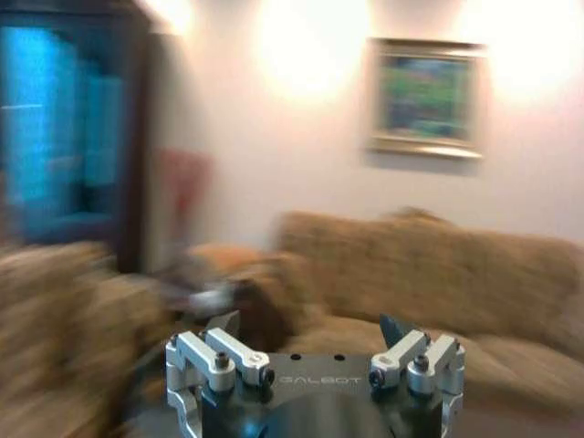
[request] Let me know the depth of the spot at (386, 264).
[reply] Maybe 6.5 ft.
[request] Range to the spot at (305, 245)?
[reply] That's 6.7 ft.
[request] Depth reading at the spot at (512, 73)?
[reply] 7.1 ft from the camera.
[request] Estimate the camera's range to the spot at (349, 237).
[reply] Roughly 6.7 ft.
